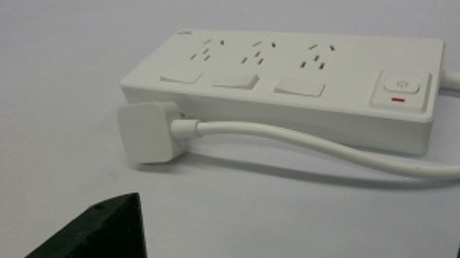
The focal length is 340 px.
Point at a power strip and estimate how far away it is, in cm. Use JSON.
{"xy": [344, 89], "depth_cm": 19.7}
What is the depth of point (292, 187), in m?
0.18
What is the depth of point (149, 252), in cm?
17.1
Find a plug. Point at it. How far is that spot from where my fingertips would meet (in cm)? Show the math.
Where the fingertips would meet: at (296, 201), depth: about 11.2 cm
Plug: at (145, 118), depth: about 19.7 cm
Forward = object depth - fingertip depth = 19.7 - 11.2 = 8.5 cm
Right of the fingertips: about -8.1 cm
Down from the fingertips: about -4.3 cm
Total distance = sqrt(forward^2 + right^2 + down^2) = sqrt(8.5^2 + (-8.1)^2 + (-4.3)^2) = 12.5 cm
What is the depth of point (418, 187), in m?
0.17
